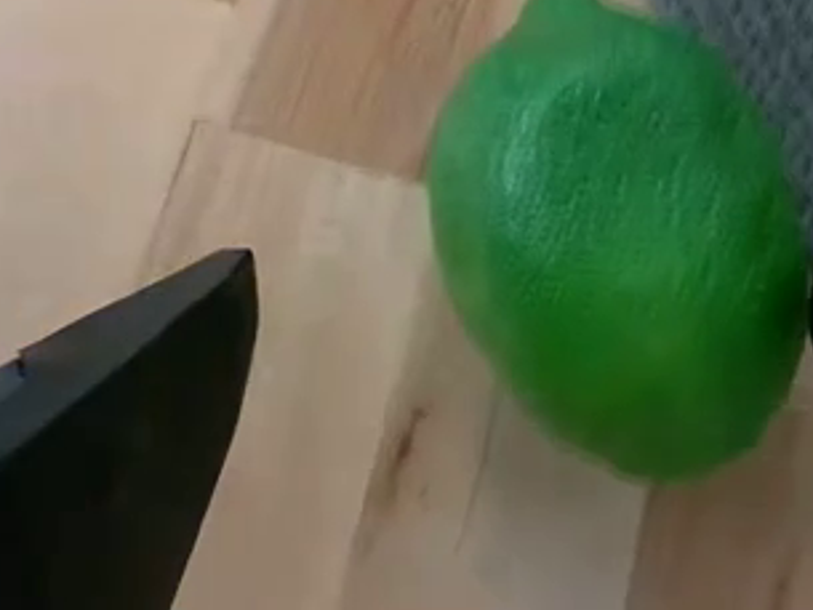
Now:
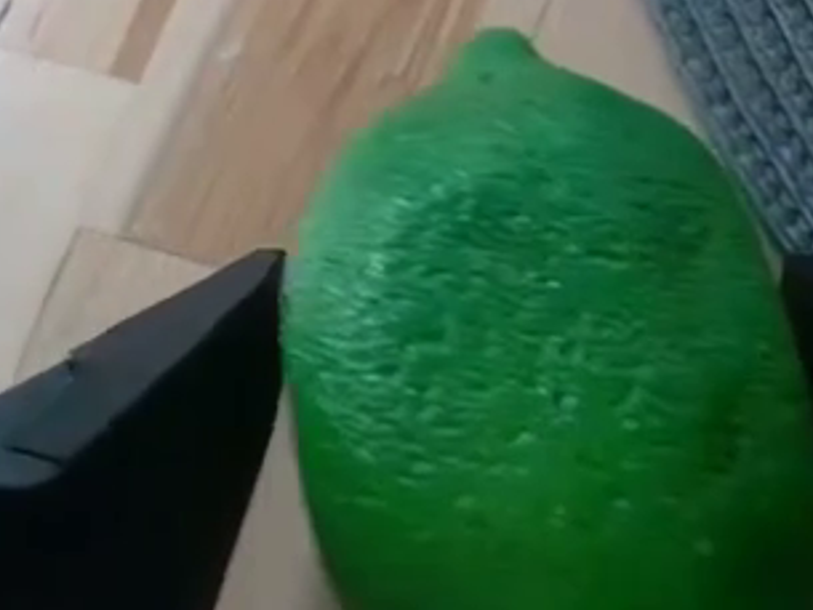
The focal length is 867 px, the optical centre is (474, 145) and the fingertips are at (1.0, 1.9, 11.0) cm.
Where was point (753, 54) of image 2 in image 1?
out of view
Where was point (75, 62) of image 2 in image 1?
out of view
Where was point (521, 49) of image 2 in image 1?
out of view
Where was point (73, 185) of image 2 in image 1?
[185, 85]
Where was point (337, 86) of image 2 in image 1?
[401, 7]
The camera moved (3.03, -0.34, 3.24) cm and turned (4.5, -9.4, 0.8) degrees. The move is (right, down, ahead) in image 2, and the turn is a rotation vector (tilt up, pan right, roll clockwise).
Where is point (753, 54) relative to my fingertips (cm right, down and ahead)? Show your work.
Same point in image 1: out of view, so can't triangulate
Estimated depth ≈ 11.6 cm
Right of the camera = (x − centre x) × depth / focal length = (753 − 474) × 11.6 / 867 = 3.7 cm
Down from the camera = (y − centre y) × depth / focal length = (54 − 145) × 11.6 / 867 = -1.2 cm
From the fingertips = (right, down, depth) − fingertips = (3.7, -1.2, 11.6) − (1.0, 1.9, 11.0) = (2.7, -3.1, 0.6) cm
Between the fingers? no
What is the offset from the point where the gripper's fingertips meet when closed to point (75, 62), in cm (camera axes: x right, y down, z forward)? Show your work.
Same point in image 1: out of view, so can't triangulate
Estimated depth ≈ 12.0 cm
Right of the camera = (x − centre x) × depth / focal length = (75 − 474) × 12.0 / 867 = -5.5 cm
Down from the camera = (y − centre y) × depth / focal length = (62 − 145) × 12.0 / 867 = -1.1 cm
From the fingertips = (right, down, depth) − fingertips = (-5.5, -1.1, 12.0) − (1.0, 1.9, 11.0) = (-6.5, -3.0, 1.0) cm
Between the fingers? no
